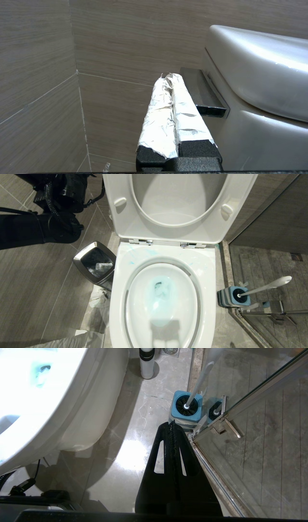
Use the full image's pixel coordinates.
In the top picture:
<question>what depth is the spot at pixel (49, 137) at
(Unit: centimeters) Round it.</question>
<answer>about 44 centimeters</answer>
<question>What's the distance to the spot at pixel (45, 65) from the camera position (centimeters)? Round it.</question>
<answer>about 40 centimeters</answer>
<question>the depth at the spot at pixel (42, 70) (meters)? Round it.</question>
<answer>about 0.39 meters</answer>
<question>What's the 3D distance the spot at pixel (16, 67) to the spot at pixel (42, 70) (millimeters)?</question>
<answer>about 69 millimeters</answer>
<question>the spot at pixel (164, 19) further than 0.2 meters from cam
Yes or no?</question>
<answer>yes</answer>
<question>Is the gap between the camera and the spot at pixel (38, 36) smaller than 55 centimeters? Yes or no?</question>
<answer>yes</answer>
